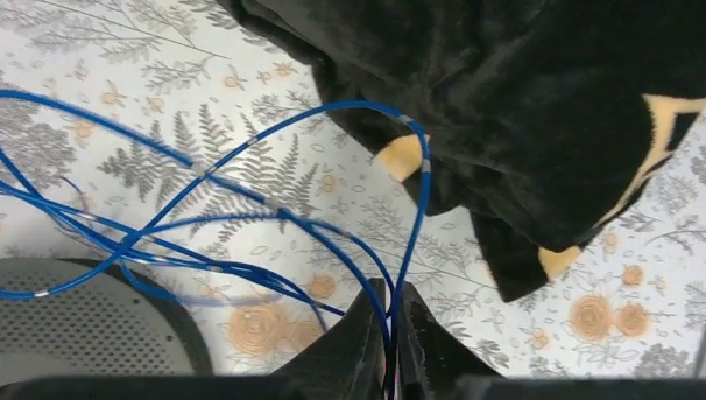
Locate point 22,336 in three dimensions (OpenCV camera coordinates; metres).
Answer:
(-0.193, 0.080, 0.305)

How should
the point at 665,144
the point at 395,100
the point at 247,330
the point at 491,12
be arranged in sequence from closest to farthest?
the point at 491,12
the point at 665,144
the point at 395,100
the point at 247,330

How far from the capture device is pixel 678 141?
30.4 centimetres

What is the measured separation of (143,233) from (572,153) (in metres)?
0.30

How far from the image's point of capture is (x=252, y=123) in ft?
1.32

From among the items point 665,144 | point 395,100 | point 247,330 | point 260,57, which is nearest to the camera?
point 665,144

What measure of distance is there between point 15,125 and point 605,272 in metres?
0.48

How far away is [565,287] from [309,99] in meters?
0.27

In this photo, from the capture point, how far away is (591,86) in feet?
0.90

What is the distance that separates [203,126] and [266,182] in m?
0.06

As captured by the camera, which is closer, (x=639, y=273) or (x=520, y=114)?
(x=520, y=114)

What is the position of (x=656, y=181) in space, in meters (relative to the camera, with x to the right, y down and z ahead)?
(0.278, -0.017, 0.440)

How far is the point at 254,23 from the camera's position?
1.312 ft

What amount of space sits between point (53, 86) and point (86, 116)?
0.102 ft

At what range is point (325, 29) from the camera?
33.8 cm

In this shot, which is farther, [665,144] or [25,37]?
[25,37]

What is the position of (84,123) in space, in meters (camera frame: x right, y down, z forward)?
(-0.196, -0.056, 0.388)

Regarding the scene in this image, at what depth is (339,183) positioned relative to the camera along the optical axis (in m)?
0.40

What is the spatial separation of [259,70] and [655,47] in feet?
0.91

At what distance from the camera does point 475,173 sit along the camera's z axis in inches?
14.40

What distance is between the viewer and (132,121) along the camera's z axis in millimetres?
392

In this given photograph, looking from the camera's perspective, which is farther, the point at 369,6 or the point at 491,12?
the point at 369,6

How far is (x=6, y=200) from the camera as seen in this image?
375 mm
